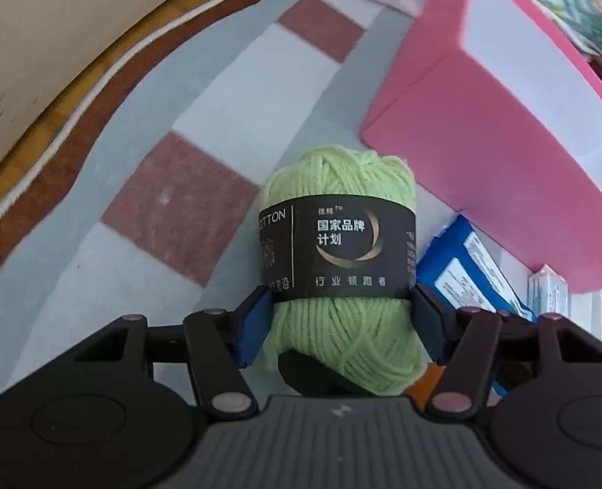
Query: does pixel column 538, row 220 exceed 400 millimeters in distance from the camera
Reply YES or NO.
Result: NO
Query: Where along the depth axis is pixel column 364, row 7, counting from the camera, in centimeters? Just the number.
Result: 31.2
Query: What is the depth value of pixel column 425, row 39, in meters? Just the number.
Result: 0.229
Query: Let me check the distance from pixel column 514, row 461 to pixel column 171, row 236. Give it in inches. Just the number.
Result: 7.0
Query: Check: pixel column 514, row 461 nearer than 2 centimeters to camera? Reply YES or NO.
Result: NO
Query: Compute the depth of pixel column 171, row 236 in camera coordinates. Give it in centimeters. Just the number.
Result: 18.6
